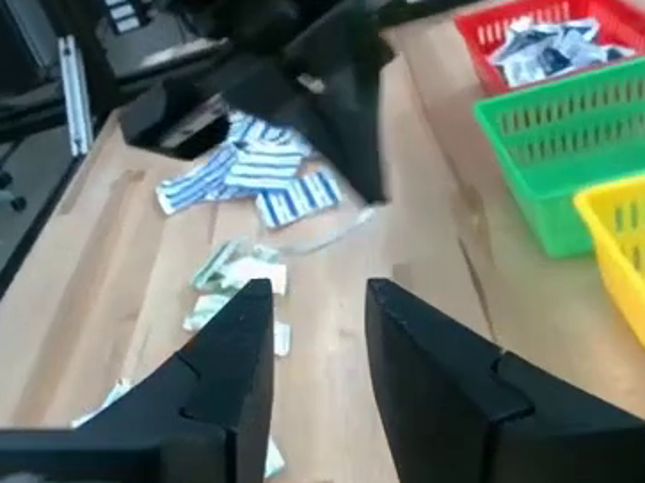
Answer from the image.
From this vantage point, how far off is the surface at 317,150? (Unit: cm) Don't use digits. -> Twenty-four centimetres
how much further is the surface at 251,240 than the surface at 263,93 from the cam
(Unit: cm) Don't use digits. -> Nineteen centimetres
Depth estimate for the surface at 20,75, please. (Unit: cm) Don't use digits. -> Three hundred forty-three centimetres
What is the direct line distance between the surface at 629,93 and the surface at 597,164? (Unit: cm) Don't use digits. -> Five centimetres
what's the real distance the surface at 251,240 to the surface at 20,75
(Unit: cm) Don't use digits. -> Three hundred sixty-seven centimetres
